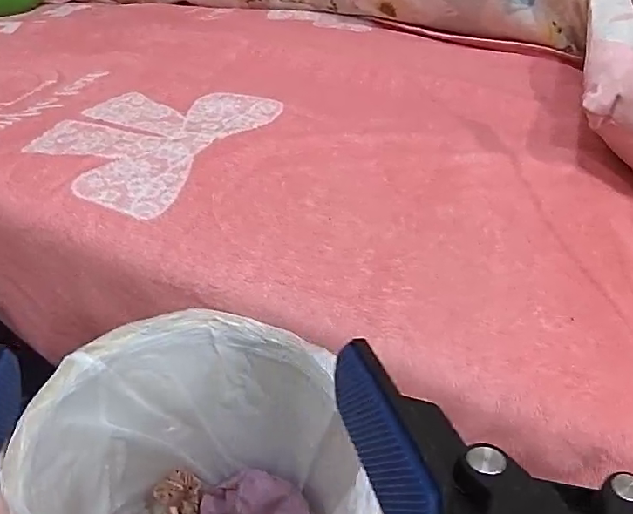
Relative to the camera, the white plastic bag at <77, 417> sits at a depth of 35 cm.
From the viewpoint of this photo, the brown scrap at <180, 497> is 47 cm away.
The nearer to the camera, of the purple wad at <260, 510> and the bed at <347, 191>, is the purple wad.
The estimated depth of the surface at <125, 349> from the camera is 37 cm.
From the viewpoint of this photo, the surface at <193, 16> is 92 cm away.
The surface at <182, 181> is more remote from the camera than the surface at <565, 375> by 14 cm.
The surface at <226, 86> is farther from the camera than the surface at <415, 312> by 28 cm.
The Euclidean distance from the brown scrap at <180, 497> to the white plastic bag at <77, 417> measures 17 cm.
